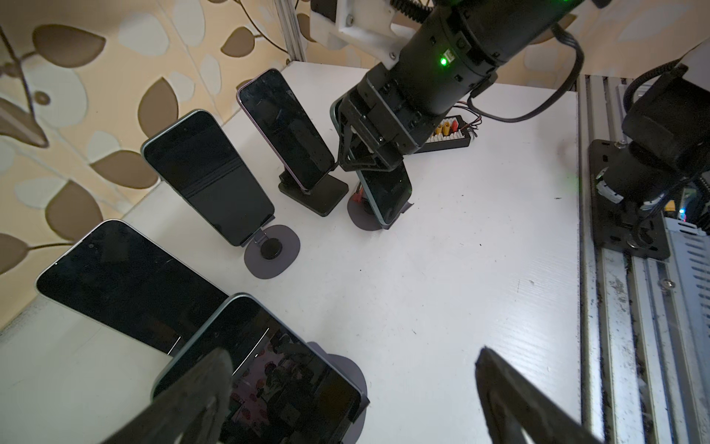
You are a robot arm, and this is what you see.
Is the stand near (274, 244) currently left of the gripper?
Yes
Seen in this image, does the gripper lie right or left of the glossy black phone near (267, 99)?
Right
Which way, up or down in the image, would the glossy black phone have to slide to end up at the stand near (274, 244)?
Down
